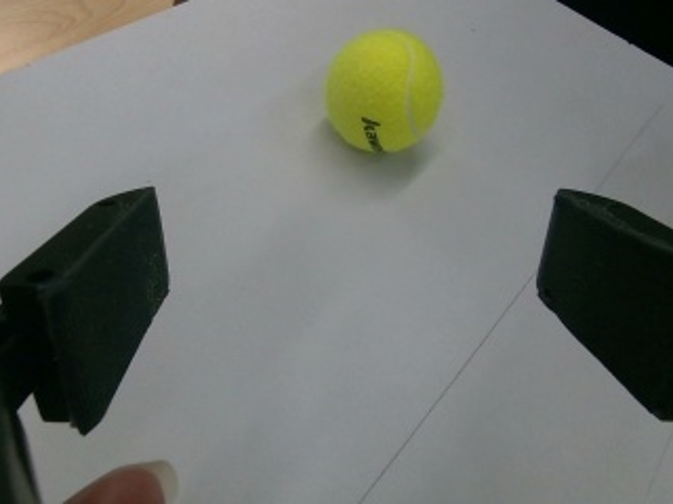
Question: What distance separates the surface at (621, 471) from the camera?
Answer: 8.1 in.

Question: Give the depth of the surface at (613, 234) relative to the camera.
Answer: 3.2 in.

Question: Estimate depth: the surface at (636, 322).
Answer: 3.0 in.

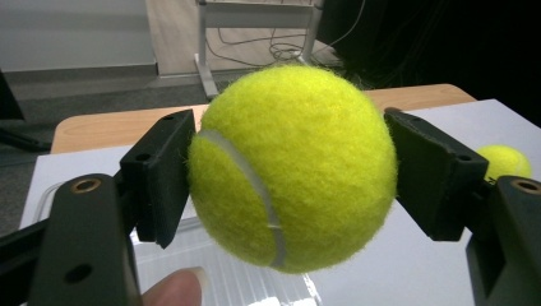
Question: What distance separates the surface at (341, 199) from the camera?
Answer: 3.0 in.

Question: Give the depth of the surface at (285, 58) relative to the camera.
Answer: 84.7 in.

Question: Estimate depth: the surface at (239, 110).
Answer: 3.3 in.

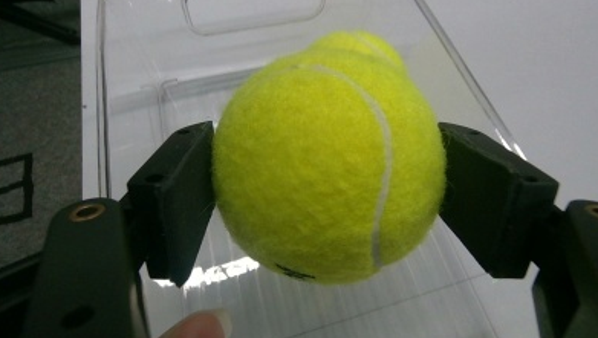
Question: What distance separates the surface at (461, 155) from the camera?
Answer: 3.7 in.

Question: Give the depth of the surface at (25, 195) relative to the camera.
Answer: 34.4 in.

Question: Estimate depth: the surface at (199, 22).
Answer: 10.5 in.

